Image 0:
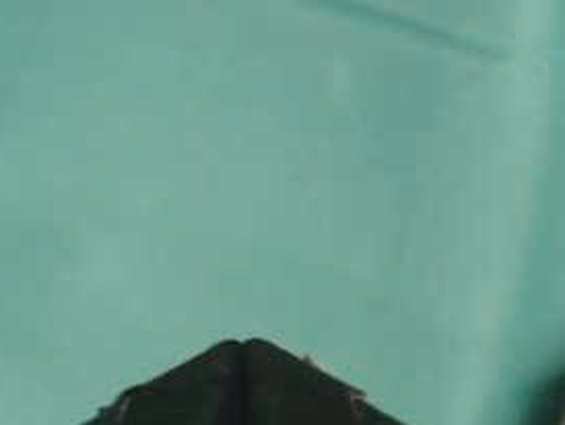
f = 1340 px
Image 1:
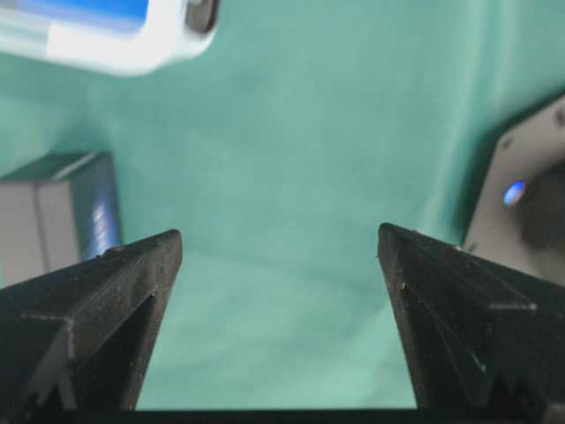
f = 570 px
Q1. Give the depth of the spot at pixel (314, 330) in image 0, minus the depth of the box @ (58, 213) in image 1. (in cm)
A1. 8.7 centimeters

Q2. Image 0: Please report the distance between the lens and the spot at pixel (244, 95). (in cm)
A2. 42.2 centimeters

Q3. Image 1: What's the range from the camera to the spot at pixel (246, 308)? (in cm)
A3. 46.8 centimeters

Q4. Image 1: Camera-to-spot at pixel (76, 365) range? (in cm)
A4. 10.3 centimeters

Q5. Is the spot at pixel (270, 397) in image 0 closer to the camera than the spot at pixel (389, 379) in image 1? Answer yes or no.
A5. yes

